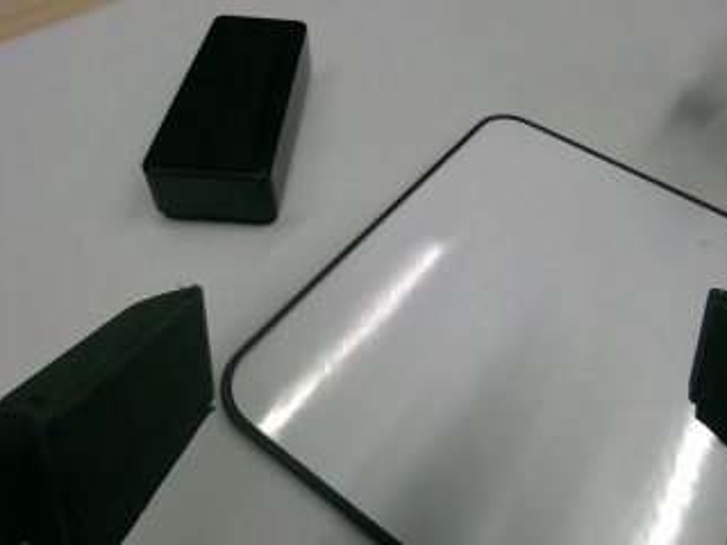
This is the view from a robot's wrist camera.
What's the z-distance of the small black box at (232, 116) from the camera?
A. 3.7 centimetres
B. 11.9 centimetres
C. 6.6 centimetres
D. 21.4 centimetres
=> D
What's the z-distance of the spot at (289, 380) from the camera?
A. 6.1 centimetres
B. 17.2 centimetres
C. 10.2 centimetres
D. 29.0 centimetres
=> B
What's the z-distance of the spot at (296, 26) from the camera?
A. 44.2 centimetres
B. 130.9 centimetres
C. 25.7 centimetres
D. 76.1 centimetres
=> C
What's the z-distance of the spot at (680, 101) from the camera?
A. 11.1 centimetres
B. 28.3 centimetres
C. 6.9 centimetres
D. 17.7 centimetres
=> B
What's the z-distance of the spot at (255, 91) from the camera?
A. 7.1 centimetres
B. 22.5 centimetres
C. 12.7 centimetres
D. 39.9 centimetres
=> B
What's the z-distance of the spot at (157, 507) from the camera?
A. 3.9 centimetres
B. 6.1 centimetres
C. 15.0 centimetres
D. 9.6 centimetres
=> C
